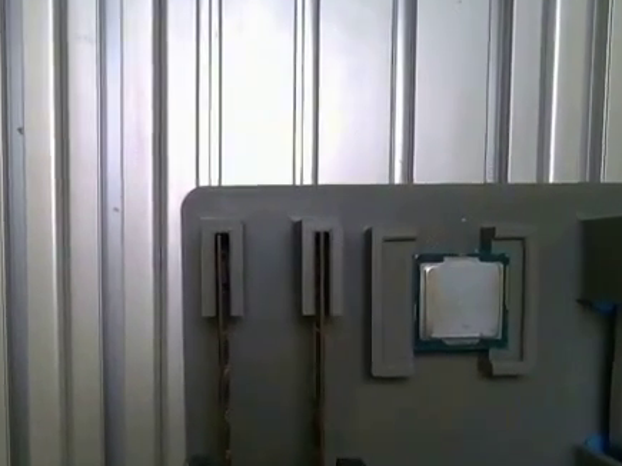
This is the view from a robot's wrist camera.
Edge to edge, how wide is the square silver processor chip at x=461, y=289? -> 3.3 centimetres
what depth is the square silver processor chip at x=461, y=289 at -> 21.3 centimetres
